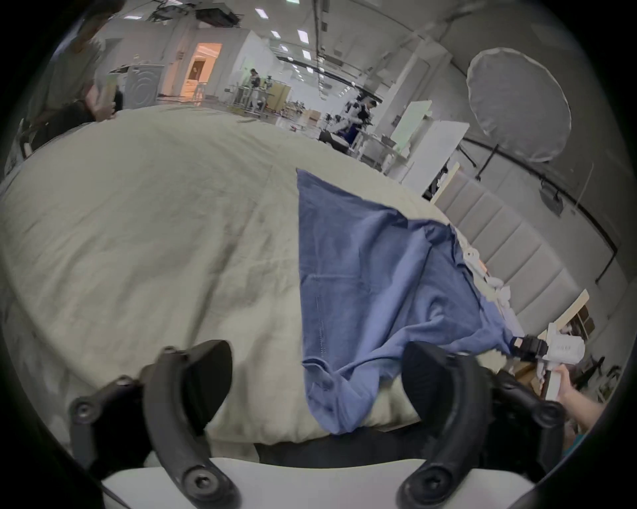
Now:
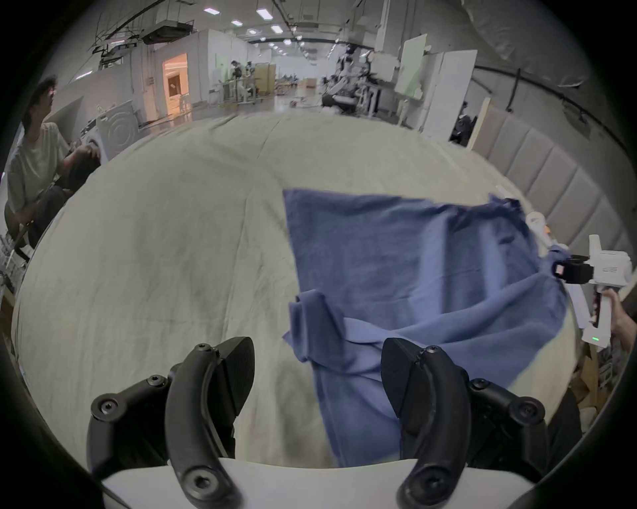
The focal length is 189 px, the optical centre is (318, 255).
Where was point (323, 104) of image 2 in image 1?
[320, 139]
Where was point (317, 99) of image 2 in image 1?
[315, 132]
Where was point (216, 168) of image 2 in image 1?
[249, 146]
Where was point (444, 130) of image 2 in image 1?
[418, 188]
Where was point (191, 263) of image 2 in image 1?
[239, 179]
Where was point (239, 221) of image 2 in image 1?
[269, 174]
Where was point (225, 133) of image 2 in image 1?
[251, 129]
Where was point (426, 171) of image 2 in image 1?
[385, 198]
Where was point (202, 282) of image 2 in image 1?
[247, 188]
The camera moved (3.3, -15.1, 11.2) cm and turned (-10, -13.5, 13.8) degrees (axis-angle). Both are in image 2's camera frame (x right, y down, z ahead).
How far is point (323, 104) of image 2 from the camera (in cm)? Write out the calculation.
Match in image 1: (320, 139)
Lens distortion: too large to triangulate
Depth ≈ 288.4 cm
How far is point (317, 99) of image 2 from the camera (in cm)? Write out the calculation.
Match in image 1: (315, 132)
Lens distortion: too large to triangulate
Depth ≈ 359.3 cm
